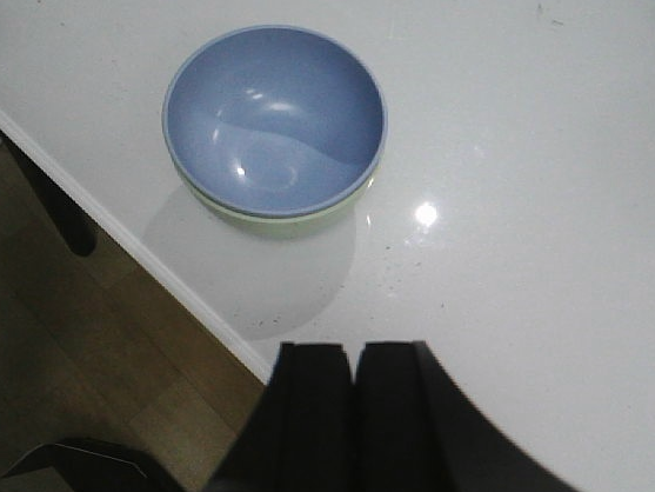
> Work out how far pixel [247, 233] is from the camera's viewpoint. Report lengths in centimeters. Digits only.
39.2
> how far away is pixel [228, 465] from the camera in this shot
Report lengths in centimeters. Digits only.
8.0
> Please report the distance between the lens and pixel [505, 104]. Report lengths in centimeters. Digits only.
46.0
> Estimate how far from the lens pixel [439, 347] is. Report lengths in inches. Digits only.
14.2
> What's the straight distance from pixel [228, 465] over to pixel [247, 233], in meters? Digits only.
0.316
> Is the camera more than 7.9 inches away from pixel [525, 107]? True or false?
true
